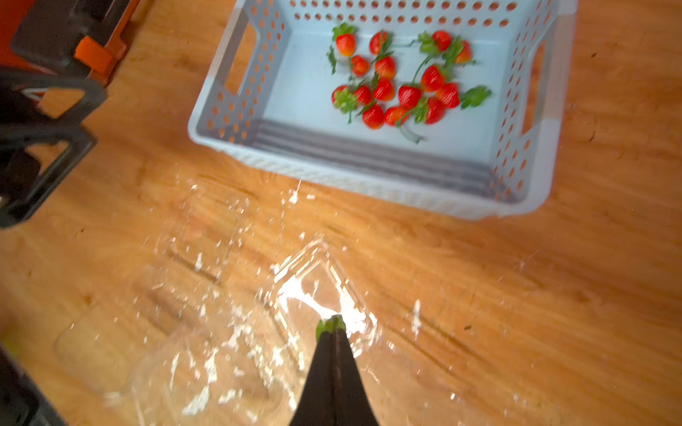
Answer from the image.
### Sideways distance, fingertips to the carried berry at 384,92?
5.4 cm to the right.

